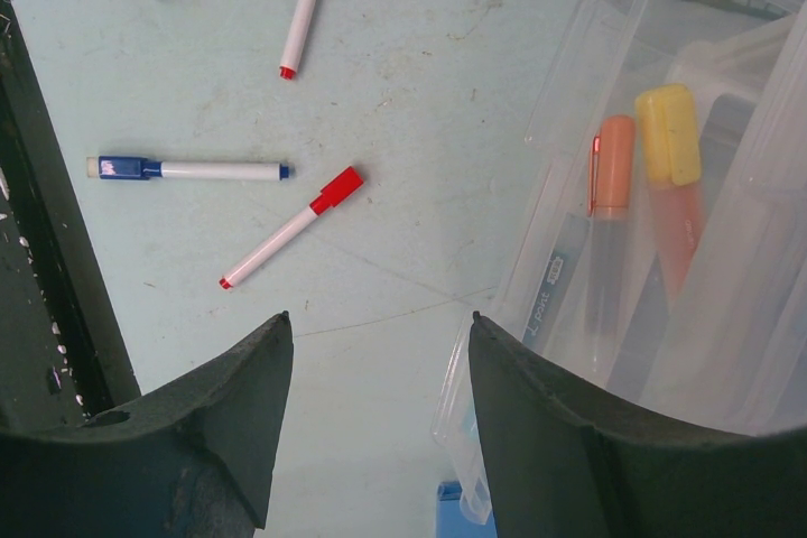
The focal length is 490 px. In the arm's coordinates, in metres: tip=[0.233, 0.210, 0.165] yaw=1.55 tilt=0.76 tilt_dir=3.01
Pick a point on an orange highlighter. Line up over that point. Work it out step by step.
Orange highlighter: at (666, 103)
Spot straight below the gripper: (354, 262)
Offset right in the image: about 0.133 m
Offset up in the image: about 0.082 m
Image right, in the arm's axes = (cos(yaw), sin(yaw)) = (cos(1.55), sin(1.55)) = (0.021, 1.000)
Image up, in the arm's axes = (-sin(yaw), cos(yaw)) = (-1.000, 0.021)
Move = offset right * image right + offset up * image up = 0.133 * (0.021, 1.000) + 0.082 * (-1.000, 0.021) = (-0.079, 0.135) m
Target = tip + move = (0.233, 0.210) + (-0.079, 0.135) = (0.154, 0.345) m
Distance to move = sqrt((-0.079)^2 + 0.135^2) = 0.156 m
Already lined up (within 0.02 m)? 0.156 >= 0.02, so no
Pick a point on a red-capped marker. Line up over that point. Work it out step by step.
Red-capped marker: at (346, 184)
Spot straight below the gripper: (354, 262)
Offset right in the image: about -0.005 m
Offset up in the image: about 0.048 m
Image right, in the arm's axes = (cos(yaw), sin(yaw)) = (cos(1.55), sin(1.55)) = (0.021, 1.000)
Image up, in the arm's axes = (-sin(yaw), cos(yaw)) = (-1.000, 0.021)
Move = offset right * image right + offset up * image up = -0.005 * (0.021, 1.000) + 0.048 * (-1.000, 0.021) = (-0.048, -0.004) m
Target = tip + move = (0.233, 0.210) + (-0.048, -0.004) = (0.185, 0.206) m
Distance to move = sqrt((-0.048)^2 + (-0.004)^2) = 0.048 m
Already lined up (within 0.02 m)? 0.048 >= 0.02, so no
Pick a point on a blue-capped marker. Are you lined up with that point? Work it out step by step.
Blue-capped marker: at (109, 167)
Spot straight below the gripper: (354, 262)
Offset right in the image: about -0.138 m
Offset up in the image: about 0.057 m
Image right, in the arm's axes = (cos(yaw), sin(yaw)) = (cos(1.55), sin(1.55)) = (0.021, 1.000)
Image up, in the arm's axes = (-sin(yaw), cos(yaw)) = (-1.000, 0.021)
Move = offset right * image right + offset up * image up = -0.138 * (0.021, 1.000) + 0.057 * (-1.000, 0.021) = (-0.060, -0.137) m
Target = tip + move = (0.233, 0.210) + (-0.060, -0.137) = (0.173, 0.073) m
Distance to move = sqrt((-0.060)^2 + (-0.137)^2) = 0.150 m
Lined up (within 0.02 m)? 0.150 >= 0.02, so no
